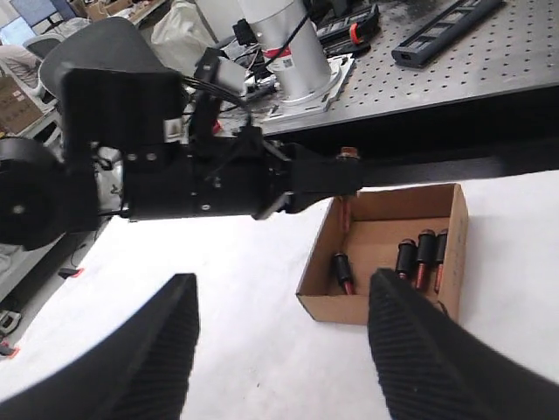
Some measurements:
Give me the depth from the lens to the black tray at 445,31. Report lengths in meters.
The black tray at 445,31 sits 0.680 m from the camera.
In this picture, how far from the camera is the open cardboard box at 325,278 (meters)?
The distance between the lens and the open cardboard box at 325,278 is 0.485 m.
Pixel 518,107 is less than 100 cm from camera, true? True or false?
True.
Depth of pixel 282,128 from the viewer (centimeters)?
From the viewpoint of this photo, pixel 282,128 is 67.6 cm away.
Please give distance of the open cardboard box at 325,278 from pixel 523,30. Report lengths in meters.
The open cardboard box at 325,278 and pixel 523,30 are 0.458 m apart.
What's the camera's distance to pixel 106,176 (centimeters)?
Seen from the camera, pixel 106,176 lies at a depth of 31.9 cm.
